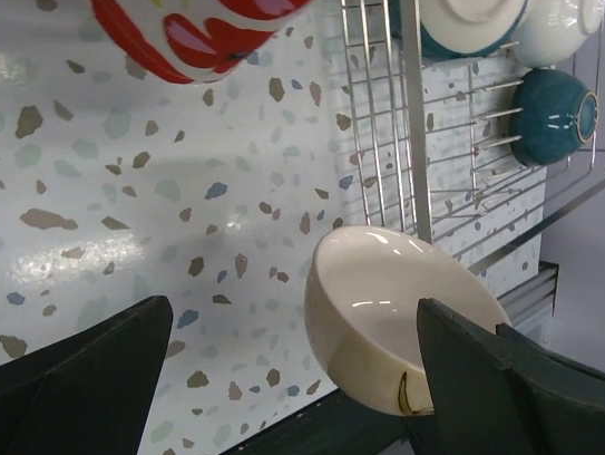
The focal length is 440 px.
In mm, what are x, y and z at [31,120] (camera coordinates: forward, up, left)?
(260, 63, 160)

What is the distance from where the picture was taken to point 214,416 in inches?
14.76

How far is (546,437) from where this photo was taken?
65 mm

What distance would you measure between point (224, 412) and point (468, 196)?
38.1 centimetres

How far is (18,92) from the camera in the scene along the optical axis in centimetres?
25.4

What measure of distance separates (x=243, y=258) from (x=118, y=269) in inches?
3.88

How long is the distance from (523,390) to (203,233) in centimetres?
29.1

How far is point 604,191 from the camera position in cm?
65.5

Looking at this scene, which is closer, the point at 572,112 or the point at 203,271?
the point at 203,271

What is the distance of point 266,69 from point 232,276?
0.168m

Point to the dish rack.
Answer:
(399,127)

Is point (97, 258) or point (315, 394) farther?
point (315, 394)

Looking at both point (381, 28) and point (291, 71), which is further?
point (381, 28)

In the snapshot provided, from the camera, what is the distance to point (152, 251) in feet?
1.042

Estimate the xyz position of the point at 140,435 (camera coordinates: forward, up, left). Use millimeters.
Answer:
(122, -59, 46)

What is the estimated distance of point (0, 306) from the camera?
26.8 cm

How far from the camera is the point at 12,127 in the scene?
0.838ft

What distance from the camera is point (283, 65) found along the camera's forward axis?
35.4cm
